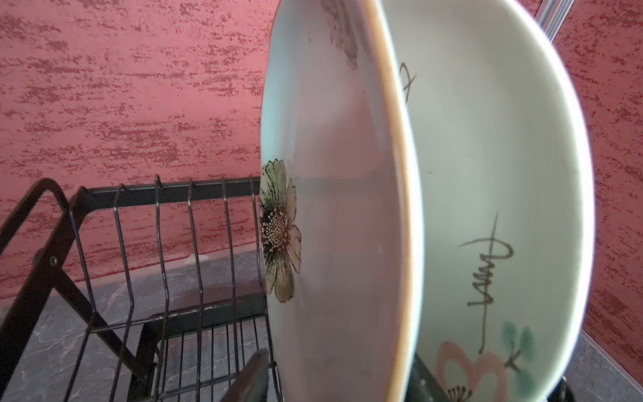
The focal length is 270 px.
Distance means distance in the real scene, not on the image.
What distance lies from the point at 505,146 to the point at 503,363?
2.50 inches

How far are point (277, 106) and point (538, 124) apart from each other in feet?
0.46

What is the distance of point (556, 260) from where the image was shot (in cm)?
6.6

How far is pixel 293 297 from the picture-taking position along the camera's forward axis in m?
0.17

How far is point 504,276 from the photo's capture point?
3.30 inches

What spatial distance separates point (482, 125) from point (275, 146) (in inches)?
5.39

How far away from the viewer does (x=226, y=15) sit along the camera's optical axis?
0.30m

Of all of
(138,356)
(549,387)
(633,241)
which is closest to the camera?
(549,387)

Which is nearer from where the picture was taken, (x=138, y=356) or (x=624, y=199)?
(x=138, y=356)

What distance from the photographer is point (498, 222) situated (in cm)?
8.6

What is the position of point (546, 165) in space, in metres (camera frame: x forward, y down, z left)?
(0.068, -0.009, -0.058)

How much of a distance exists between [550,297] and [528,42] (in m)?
0.06

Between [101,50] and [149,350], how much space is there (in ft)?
1.00

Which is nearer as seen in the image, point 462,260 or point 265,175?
point 462,260

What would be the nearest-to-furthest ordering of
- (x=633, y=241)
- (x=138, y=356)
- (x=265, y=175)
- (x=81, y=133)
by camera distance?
1. (x=265, y=175)
2. (x=138, y=356)
3. (x=81, y=133)
4. (x=633, y=241)

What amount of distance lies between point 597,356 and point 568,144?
566 mm

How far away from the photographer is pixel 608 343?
1.504 feet

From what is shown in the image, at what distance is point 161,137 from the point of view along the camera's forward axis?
357mm

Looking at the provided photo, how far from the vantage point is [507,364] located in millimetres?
81

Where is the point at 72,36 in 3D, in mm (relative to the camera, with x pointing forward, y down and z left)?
(273, -145, 235)

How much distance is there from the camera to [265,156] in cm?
21.2

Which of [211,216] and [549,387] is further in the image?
[211,216]

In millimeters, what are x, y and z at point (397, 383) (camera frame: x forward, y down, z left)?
(50, 32, -14)
